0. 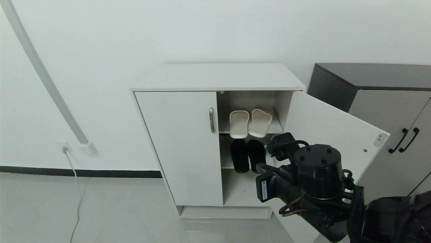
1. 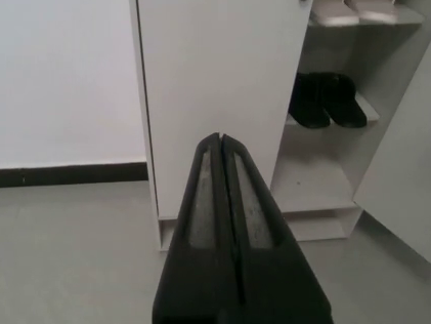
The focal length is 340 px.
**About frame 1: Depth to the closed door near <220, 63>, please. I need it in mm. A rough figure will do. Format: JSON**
{"value_mm": 548}

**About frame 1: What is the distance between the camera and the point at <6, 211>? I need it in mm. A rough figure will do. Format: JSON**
{"value_mm": 970}

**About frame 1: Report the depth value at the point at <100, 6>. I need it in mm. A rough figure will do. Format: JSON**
{"value_mm": 735}

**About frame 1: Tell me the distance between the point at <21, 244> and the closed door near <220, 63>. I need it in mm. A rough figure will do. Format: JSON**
{"value_mm": 769}

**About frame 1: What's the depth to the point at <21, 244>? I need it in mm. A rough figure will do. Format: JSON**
{"value_mm": 903}

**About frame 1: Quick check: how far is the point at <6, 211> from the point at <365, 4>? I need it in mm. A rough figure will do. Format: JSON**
{"value_mm": 1066}

